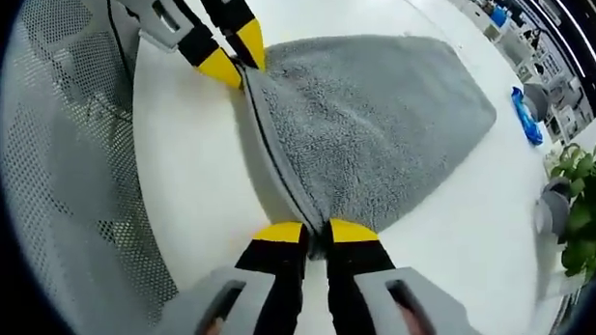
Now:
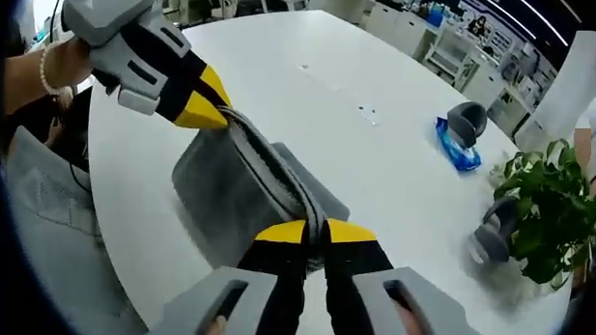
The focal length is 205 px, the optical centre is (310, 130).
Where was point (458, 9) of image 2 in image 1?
[518, 19]
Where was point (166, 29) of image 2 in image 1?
moved
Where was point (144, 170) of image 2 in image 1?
hidden
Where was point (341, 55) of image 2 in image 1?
[434, 5]
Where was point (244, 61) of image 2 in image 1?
out of view
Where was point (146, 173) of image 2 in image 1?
hidden
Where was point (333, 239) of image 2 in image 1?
on the gripper
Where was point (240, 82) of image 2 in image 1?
out of view
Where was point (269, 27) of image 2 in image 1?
out of view
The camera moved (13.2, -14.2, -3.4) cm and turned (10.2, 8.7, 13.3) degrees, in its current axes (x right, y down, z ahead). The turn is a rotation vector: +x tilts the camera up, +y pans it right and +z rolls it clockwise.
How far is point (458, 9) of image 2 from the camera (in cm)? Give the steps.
Match in image 1: (518, 19)
Lens distortion: too large to triangulate
Depth ≈ 378.5 cm
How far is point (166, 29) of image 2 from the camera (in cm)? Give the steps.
Match in image 1: it moved, so can't triangulate
Depth ≈ 12.6 cm
